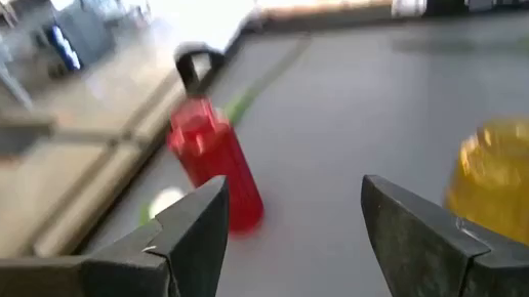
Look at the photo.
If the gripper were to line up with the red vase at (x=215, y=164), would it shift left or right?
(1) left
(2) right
1
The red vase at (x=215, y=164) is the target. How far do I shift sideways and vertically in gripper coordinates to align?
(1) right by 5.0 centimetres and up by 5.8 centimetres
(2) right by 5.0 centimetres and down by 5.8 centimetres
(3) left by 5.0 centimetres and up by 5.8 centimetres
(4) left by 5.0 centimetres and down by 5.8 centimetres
4
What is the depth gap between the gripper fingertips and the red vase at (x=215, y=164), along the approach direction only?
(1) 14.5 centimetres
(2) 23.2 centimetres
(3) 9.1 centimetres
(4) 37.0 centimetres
1
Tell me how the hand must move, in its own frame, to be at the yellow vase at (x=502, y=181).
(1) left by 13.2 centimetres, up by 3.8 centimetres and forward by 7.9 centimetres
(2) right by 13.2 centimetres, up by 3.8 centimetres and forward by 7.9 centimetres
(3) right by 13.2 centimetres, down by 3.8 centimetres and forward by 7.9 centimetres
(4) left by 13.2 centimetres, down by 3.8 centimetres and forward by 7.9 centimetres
3
